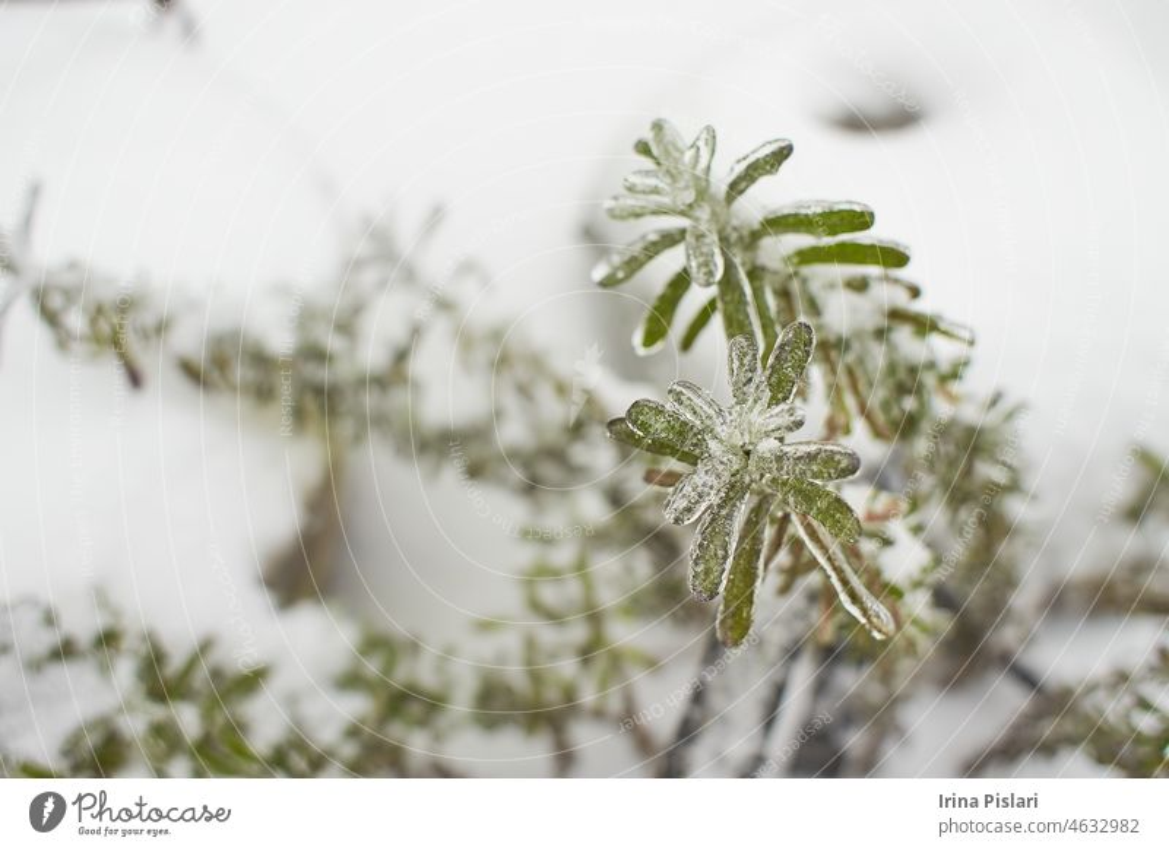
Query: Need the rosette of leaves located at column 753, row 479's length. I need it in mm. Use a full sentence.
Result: Physically, the rosette of leaves located at column 753, row 479 is about 45mm in length.
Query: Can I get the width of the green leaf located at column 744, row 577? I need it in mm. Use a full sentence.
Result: Edge to edge, the green leaf located at column 744, row 577 spans 4mm.
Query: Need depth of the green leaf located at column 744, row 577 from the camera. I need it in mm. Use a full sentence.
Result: Looking through the camera, the green leaf located at column 744, row 577 is about 172mm away.
